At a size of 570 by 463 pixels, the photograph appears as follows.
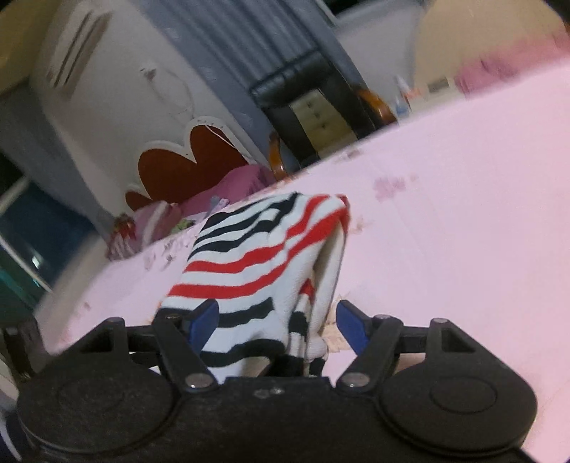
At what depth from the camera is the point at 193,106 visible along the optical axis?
155.0cm

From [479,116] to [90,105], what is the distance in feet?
8.11

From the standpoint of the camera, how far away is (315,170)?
1.363 feet

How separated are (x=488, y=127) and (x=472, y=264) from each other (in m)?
0.20

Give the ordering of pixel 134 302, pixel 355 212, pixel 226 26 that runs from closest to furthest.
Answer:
1. pixel 355 212
2. pixel 134 302
3. pixel 226 26

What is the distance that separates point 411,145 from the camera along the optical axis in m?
0.31

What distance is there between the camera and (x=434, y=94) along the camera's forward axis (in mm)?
1084

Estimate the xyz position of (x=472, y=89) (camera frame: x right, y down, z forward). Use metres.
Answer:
(0.943, -0.759, 0.870)

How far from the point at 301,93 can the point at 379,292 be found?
4.112 feet

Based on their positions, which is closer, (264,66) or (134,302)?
(134,302)

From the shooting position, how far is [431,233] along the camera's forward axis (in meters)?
0.21

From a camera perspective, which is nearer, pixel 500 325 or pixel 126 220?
pixel 500 325

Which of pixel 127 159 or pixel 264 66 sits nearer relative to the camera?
pixel 264 66

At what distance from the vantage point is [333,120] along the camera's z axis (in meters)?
1.22

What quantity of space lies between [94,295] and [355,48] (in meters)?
1.72

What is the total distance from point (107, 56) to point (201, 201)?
1403 mm

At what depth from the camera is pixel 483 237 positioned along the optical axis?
16.9 cm

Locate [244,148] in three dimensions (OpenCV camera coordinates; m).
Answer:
(-0.232, -0.641, 1.684)

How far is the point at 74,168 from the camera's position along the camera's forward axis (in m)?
1.80

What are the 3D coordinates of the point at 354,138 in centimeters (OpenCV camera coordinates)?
(36.3, -51.3, 117.5)

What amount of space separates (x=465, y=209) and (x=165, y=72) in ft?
6.15

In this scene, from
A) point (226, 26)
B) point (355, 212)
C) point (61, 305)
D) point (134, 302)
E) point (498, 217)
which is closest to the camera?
point (498, 217)

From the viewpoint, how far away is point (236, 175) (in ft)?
5.54
